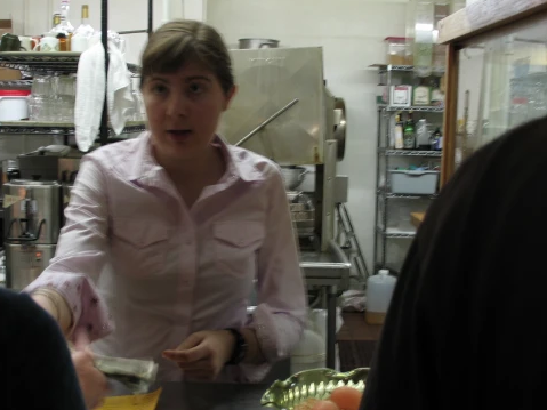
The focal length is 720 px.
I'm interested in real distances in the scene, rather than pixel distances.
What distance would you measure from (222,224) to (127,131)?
3237mm

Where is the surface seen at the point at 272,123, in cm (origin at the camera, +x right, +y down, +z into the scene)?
(-1, -35, 314)

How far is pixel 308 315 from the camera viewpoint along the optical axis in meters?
3.16

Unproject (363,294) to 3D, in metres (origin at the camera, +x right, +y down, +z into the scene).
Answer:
(0.90, 0.89, 7.17)

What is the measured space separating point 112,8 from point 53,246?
3.66 metres

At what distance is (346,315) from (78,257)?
5.45m

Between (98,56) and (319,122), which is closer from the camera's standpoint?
(319,122)

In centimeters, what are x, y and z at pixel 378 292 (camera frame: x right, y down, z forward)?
(97, 82, 666)

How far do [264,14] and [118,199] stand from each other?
5.89 metres

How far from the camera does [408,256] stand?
21.6 inches

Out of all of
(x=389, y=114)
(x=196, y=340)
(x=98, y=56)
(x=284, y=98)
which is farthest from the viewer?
(x=389, y=114)

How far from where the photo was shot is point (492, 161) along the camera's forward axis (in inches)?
19.3

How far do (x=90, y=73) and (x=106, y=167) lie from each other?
8.14 feet

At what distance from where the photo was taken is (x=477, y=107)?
162 centimetres

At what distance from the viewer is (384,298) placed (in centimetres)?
666

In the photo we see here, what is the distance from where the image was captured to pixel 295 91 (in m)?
3.14

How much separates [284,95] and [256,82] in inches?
5.4

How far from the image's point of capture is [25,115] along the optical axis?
5.99 m

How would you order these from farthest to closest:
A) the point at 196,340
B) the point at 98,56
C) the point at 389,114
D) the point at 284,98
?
the point at 389,114, the point at 98,56, the point at 284,98, the point at 196,340

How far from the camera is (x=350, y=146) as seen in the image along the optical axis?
7558 millimetres

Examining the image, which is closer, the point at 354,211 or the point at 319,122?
the point at 319,122

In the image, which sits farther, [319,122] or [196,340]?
[319,122]

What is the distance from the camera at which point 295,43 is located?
24.4 feet
